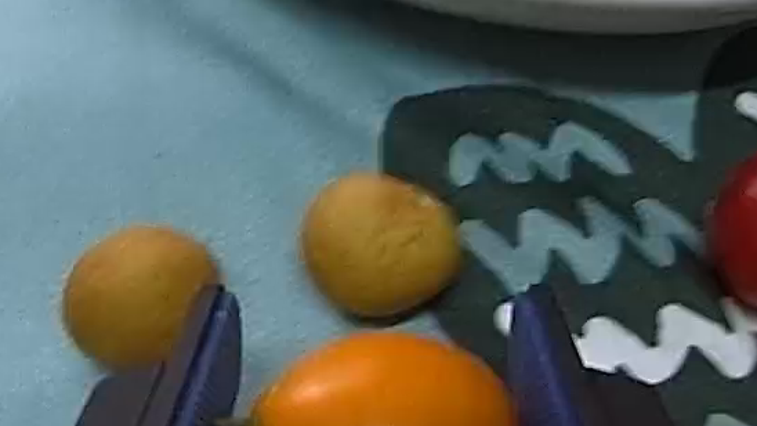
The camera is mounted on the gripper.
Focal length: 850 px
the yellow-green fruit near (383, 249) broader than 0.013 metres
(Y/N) Y.
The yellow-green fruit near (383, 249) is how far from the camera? 141 millimetres from the camera.
